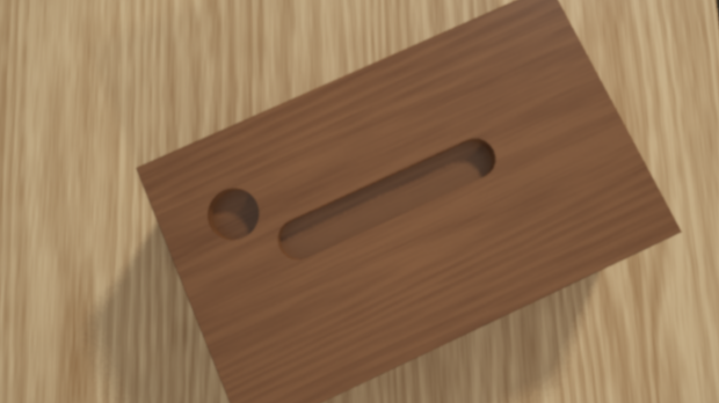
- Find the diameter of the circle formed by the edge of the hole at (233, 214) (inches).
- 0.8 inches
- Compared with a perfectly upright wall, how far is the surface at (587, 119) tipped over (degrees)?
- 90°
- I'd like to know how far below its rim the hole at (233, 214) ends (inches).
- 0.3 inches
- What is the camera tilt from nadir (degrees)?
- 4°
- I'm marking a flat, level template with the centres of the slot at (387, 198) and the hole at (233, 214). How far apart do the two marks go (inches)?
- 2.5 inches
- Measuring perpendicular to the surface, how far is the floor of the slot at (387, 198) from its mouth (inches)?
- 0.3 inches
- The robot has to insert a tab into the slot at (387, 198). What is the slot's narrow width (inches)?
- 0.7 inches
